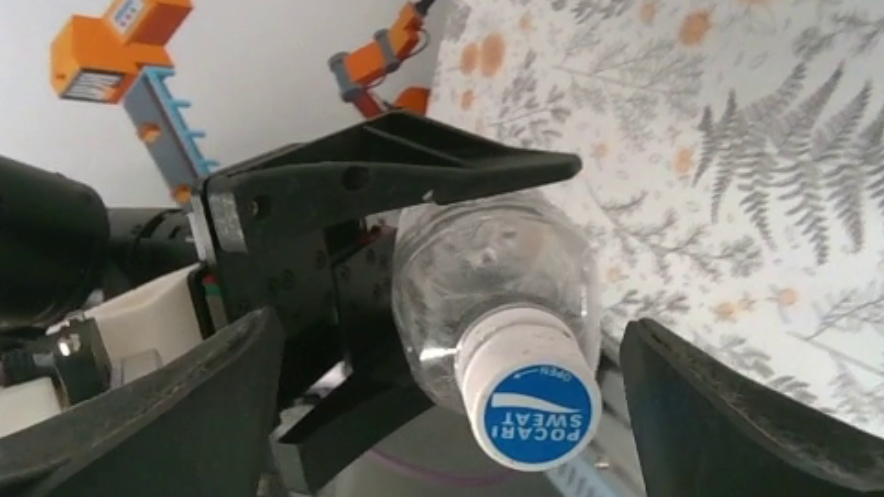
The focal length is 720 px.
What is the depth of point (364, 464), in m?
0.883
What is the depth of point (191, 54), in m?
0.689
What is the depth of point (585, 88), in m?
0.533
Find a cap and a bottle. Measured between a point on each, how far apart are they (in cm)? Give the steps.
Cap: pixel (525, 380), depth: about 15.5 cm
Bottle: pixel (497, 321), depth: about 17.4 cm
Offset across the image: about 1.1 cm
Depth offset = 17.4 - 15.5 = 1.9 cm
Straight-line distance = sqrt(offset across the image^2 + depth offset^2) = sqrt(1.1^2 + 1.9^2) = 2.2 cm
